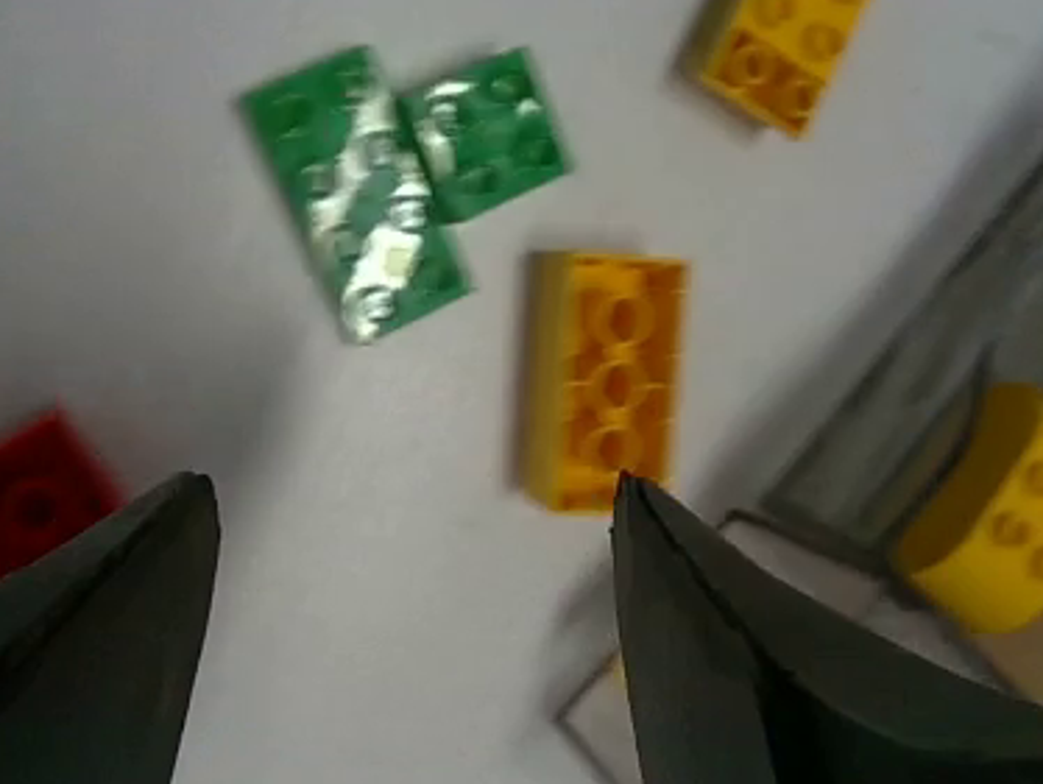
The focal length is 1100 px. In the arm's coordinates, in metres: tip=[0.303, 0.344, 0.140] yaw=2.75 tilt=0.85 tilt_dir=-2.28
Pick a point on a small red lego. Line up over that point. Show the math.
Small red lego: at (40, 489)
Going straight down, the gripper lands at: (266, 406)
Gap right in the picture: about -0.052 m
Gap up in the picture: about -0.014 m
Picture right, in the arm's axes = (cos(yaw), sin(yaw)) = (cos(2.75), sin(2.75)) = (-0.924, 0.382)
Picture up, in the arm's axes = (-sin(yaw), cos(yaw)) = (-0.382, -0.924)
Move = gap right * picture right + gap up * picture up = -0.052 * (-0.924, 0.382) + (-0.014) * (-0.382, -0.924) = (0.053, -0.007) m
Target = tip + move = (0.303, 0.344) + (0.053, -0.007) = (0.356, 0.337) m
Distance to move = sqrt(0.053^2 + (-0.007)^2) = 0.053 m
Lined up before the move (within 0.02 m)? 0.053 >= 0.02, so no
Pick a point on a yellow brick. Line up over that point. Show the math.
Yellow brick: at (609, 311)
Going straight down, the gripper lands at: (266, 406)
Gap right in the picture: about 0.080 m
Gap up in the picture: about 0.023 m
Picture right, in the arm's axes = (cos(yaw), sin(yaw)) = (cos(2.75), sin(2.75)) = (-0.924, 0.382)
Picture up, in the arm's axes = (-sin(yaw), cos(yaw)) = (-0.382, -0.924)
Move = gap right * picture right + gap up * picture up = 0.080 * (-0.924, 0.382) + 0.023 * (-0.382, -0.924) = (-0.083, 0.009) m
Target = tip + move = (0.303, 0.344) + (-0.083, 0.009) = (0.220, 0.353) m
Distance to move = sqrt((-0.083)^2 + 0.009^2) = 0.083 m
Lined up before the move (within 0.02 m)? 0.083 >= 0.02, so no
